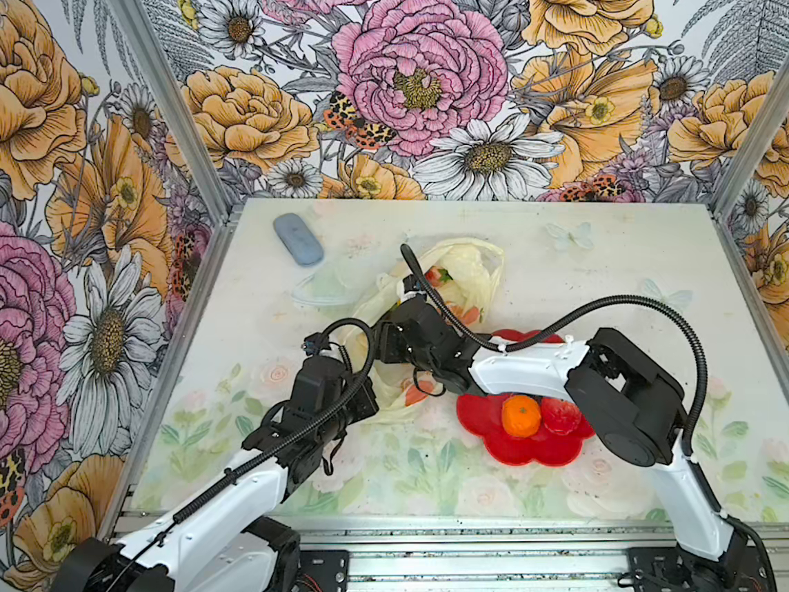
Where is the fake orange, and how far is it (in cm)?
(521, 416), 86.6 cm
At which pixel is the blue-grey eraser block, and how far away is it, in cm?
(291, 229), 115.6 cm
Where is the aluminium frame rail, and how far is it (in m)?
(392, 560), 0.789 m
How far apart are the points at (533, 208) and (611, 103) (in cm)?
29.7
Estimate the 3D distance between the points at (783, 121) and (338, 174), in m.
0.944
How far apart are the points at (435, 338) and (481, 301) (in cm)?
27.0
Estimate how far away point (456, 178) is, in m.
1.223
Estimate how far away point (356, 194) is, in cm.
126.2
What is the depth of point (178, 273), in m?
1.094
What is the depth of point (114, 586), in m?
0.424
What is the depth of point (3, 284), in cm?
66.4
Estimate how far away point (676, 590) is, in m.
0.728
